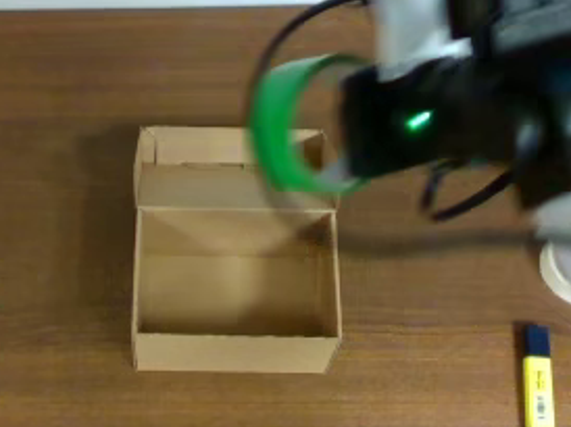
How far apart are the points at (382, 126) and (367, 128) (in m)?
0.01
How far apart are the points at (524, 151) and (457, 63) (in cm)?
13.2
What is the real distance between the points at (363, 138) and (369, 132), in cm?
0.6
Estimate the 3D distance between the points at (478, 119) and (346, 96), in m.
0.13
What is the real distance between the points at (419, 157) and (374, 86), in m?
0.06
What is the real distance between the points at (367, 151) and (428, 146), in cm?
3.9
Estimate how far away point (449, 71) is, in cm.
54.3
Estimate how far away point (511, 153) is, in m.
0.44
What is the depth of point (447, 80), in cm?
54.0
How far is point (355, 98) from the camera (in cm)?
58.3
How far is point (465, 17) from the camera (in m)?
0.49
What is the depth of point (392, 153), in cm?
59.7
